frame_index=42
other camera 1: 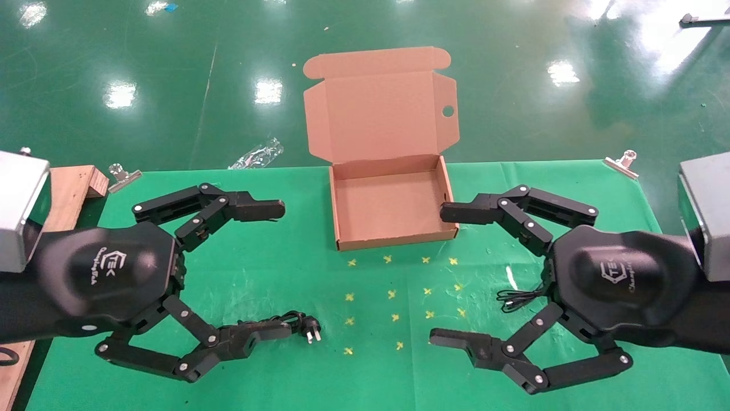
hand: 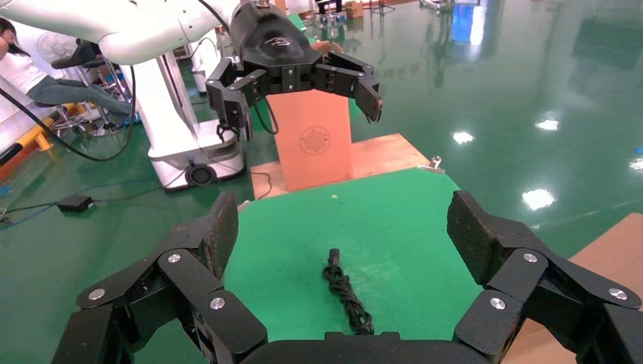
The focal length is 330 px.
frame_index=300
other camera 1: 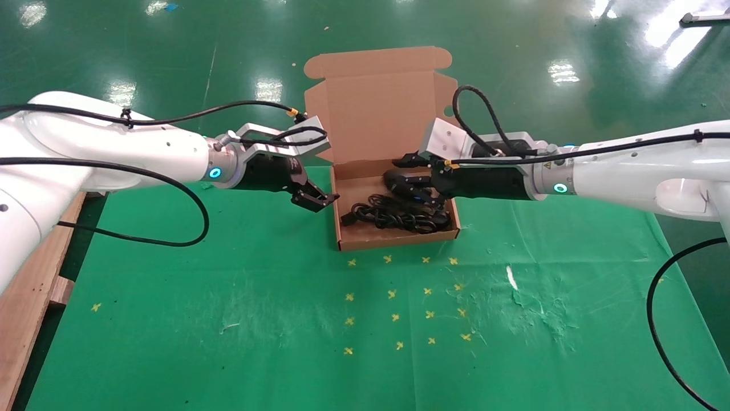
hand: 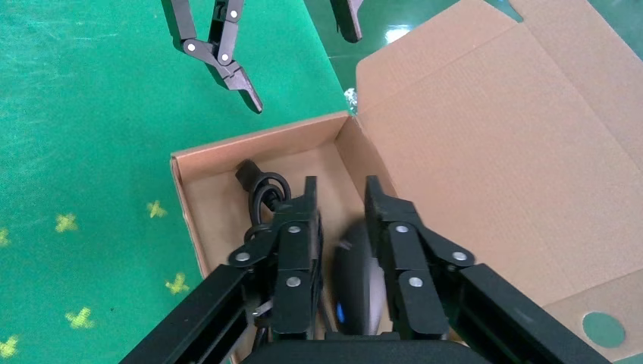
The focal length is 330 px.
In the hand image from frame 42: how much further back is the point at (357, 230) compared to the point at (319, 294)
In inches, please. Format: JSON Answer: {"answer_in": 5.1}
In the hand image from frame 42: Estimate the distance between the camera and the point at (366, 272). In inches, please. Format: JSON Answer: {"answer_in": 25.2}
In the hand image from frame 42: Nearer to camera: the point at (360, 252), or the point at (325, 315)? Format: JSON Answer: {"answer": "point at (325, 315)"}
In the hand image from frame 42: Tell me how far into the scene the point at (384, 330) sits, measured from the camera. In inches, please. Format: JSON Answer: {"answer_in": 21.3}
